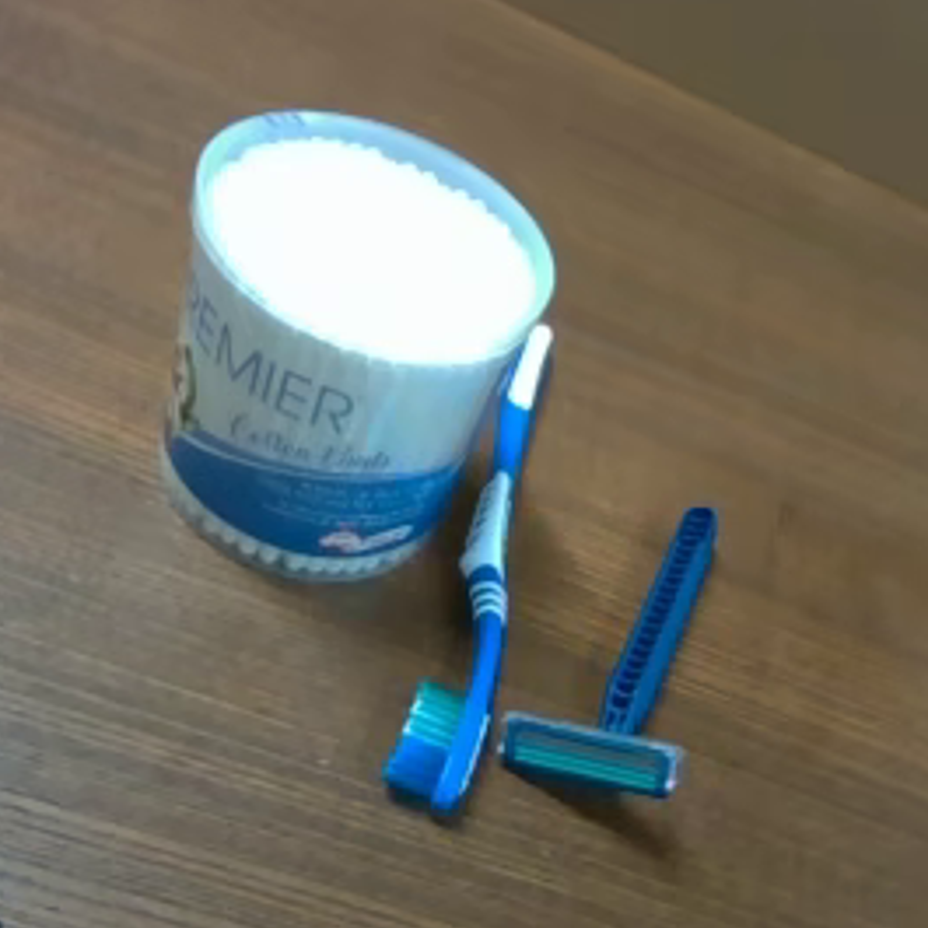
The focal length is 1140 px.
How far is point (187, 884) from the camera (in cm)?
22.3
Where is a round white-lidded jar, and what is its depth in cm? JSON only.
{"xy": [372, 267], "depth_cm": 24.7}
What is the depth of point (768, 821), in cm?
28.8
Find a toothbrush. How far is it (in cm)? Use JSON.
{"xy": [442, 733], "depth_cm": 25.9}
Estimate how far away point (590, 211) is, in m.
0.45
